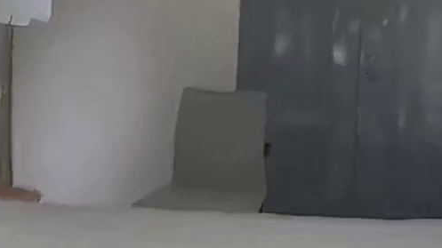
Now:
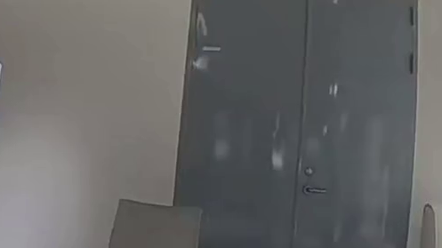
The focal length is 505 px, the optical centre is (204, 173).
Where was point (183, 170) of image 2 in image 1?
[244, 60]
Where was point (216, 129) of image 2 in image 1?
[275, 17]
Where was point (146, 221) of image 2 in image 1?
[211, 108]
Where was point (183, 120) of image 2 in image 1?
[241, 10]
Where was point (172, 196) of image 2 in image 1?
[235, 83]
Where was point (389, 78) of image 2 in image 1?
out of view
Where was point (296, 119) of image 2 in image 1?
[357, 5]
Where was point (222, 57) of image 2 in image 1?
out of view
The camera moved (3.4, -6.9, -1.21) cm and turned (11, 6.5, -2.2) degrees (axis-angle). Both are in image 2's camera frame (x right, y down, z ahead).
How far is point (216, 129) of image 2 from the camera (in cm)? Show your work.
In image 1: (275, 17)
Lens distortion: too large to triangulate
Depth by eye: about 294.6 cm
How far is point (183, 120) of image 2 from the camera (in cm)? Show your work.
In image 1: (241, 10)
Lens distortion: too large to triangulate
Depth by eye: about 293.6 cm
